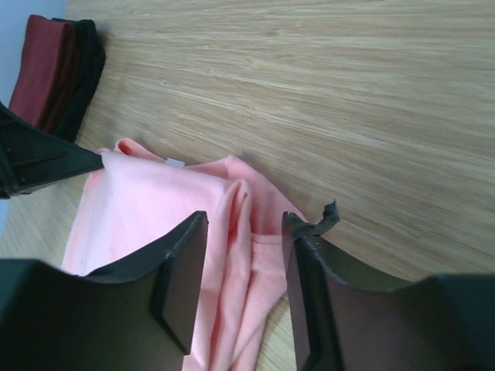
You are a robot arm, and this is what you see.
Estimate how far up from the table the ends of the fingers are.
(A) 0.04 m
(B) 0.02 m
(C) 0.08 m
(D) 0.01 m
(A)
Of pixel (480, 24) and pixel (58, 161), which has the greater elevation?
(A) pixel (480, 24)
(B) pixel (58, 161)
(B)
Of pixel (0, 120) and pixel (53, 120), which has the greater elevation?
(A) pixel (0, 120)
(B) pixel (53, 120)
(A)
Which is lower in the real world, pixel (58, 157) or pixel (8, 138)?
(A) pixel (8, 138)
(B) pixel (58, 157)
(B)
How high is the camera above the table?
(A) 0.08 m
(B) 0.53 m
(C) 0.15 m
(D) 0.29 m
(C)
